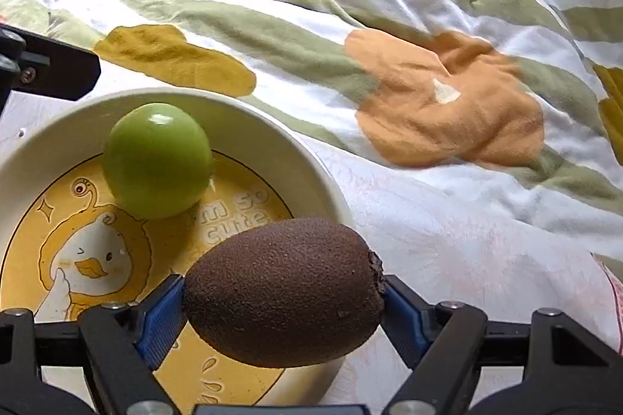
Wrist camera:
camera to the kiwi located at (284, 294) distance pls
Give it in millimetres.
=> About 115 mm.
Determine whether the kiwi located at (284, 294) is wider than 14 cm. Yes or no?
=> No.
